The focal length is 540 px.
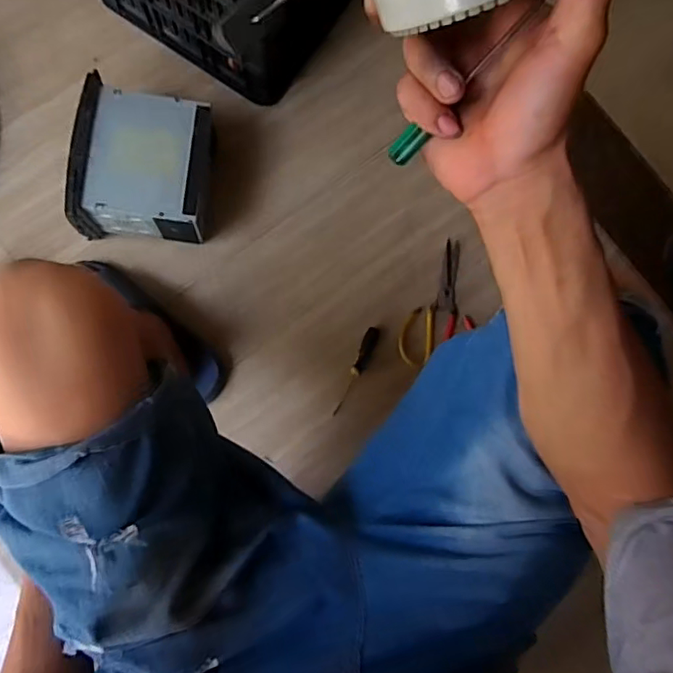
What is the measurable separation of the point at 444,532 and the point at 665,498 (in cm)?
17.0

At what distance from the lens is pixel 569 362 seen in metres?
0.332

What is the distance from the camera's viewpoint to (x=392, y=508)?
1.605 feet

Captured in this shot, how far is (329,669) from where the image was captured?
0.410 meters

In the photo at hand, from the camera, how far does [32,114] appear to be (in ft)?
2.879

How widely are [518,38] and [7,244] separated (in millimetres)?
800

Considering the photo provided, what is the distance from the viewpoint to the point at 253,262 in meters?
0.877

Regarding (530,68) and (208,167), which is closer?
(530,68)

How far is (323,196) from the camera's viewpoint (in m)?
0.887

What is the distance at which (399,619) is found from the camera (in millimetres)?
425

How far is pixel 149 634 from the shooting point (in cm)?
38.4

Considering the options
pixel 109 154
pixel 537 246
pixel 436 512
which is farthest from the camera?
pixel 109 154

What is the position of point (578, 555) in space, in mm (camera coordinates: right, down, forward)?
(191, 173, 419)

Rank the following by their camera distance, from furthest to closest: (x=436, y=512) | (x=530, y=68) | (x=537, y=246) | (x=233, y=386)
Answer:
(x=233, y=386) → (x=436, y=512) → (x=537, y=246) → (x=530, y=68)

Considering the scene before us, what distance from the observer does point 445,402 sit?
0.479m

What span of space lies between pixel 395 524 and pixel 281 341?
452 millimetres

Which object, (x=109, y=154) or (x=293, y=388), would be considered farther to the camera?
(x=293, y=388)

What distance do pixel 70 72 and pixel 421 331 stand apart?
0.700 metres

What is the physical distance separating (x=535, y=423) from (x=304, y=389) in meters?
0.529

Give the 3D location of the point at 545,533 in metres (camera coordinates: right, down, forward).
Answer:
(0.159, 0.150, 0.404)

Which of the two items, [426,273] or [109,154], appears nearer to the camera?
[109,154]

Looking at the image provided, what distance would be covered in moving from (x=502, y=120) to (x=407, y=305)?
0.598 metres

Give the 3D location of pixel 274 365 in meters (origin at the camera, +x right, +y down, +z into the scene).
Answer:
(-0.098, 0.046, 0.863)
